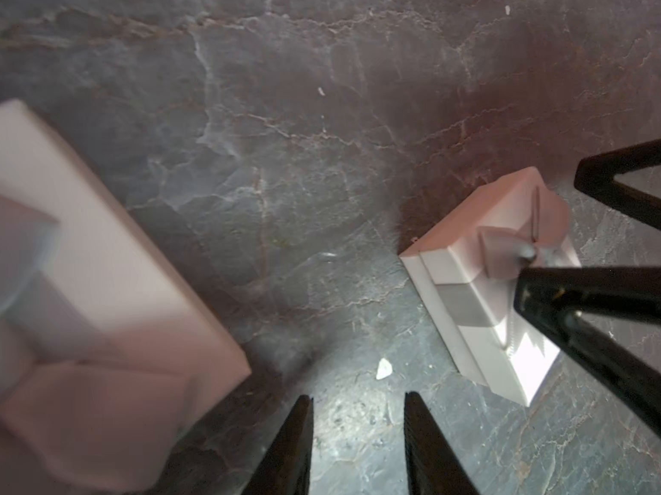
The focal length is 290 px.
Along the viewing direction, how far away is the spot at 420,195? Give it in mm.
147 mm.
closest to cam between the spot at 549,161 and the spot at 369,137?
The spot at 369,137.
How far away from the viewer does the spot at 422,104 sit? Give it in mm.
153 mm.
